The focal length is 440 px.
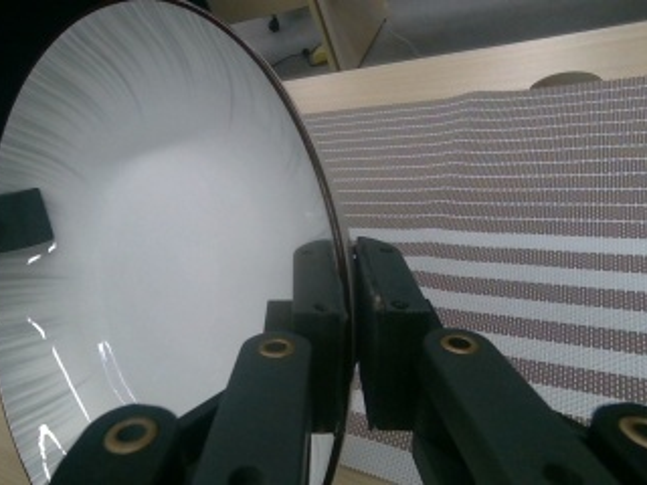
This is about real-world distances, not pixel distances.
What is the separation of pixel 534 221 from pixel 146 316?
0.224 m

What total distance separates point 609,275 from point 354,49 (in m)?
1.734

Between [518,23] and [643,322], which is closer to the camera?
[643,322]

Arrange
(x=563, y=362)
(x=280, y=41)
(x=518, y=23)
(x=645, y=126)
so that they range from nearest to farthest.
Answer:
(x=563, y=362) → (x=645, y=126) → (x=518, y=23) → (x=280, y=41)

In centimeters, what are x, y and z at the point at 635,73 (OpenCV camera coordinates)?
(22.3, -12.1, 32.4)

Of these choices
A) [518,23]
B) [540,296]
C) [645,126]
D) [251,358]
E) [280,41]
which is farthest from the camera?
[280,41]

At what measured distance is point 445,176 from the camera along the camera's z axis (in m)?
0.320

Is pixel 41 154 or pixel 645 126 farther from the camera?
pixel 645 126

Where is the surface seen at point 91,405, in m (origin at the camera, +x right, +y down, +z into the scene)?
(-0.102, 0.072, 0.186)

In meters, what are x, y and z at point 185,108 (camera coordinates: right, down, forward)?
(-0.051, -0.049, 0.157)

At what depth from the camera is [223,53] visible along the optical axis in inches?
4.91

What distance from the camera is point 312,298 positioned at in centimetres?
8.1

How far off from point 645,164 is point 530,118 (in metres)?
0.085

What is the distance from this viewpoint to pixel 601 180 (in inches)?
10.76

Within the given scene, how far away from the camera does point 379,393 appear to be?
7.7cm

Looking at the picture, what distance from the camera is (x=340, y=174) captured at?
1.185 feet

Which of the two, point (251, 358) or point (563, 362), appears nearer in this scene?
point (251, 358)

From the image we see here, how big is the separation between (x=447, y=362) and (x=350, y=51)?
1865 millimetres

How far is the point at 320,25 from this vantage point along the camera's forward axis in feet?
5.299

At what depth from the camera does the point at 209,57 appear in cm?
13.0

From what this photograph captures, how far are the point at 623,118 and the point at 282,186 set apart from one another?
27.2 cm

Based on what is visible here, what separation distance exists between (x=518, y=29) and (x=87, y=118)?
179.6 cm

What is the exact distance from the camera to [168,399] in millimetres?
182
